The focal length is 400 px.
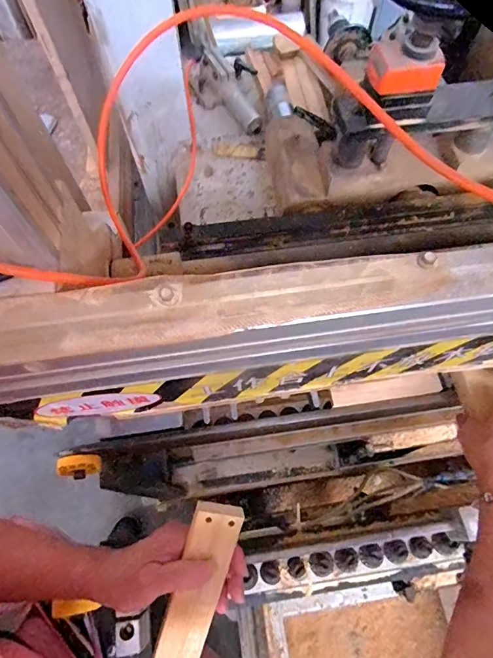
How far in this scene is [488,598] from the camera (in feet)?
0.924

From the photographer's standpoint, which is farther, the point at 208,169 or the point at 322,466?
the point at 322,466

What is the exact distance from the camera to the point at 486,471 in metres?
0.354

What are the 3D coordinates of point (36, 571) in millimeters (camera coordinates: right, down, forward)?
(-186, 215, 356)

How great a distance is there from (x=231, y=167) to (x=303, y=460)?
2.016 feet

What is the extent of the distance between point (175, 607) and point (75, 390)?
0.216 meters

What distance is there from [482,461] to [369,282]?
0.230 m

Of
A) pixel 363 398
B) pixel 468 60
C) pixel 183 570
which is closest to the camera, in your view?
pixel 183 570

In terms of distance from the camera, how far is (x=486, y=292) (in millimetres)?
263

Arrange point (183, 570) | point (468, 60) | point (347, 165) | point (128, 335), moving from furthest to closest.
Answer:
1. point (468, 60)
2. point (347, 165)
3. point (183, 570)
4. point (128, 335)

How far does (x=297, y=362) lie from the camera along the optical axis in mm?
323

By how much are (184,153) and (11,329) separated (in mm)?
670

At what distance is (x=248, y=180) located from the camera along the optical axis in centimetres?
75.6

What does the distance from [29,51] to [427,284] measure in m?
1.481

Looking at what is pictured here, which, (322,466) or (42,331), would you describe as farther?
(322,466)

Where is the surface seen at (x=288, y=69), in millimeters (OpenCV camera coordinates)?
(88, -541, 837)

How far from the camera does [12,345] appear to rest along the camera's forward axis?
24.2 cm

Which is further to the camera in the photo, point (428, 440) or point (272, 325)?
point (428, 440)

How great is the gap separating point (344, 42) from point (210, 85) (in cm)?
26.3

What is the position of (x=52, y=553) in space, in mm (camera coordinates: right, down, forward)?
(-178, 206, 368)

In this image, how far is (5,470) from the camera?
1394mm

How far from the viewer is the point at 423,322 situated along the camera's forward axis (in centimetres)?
28.9

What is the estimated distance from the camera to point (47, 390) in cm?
30.2
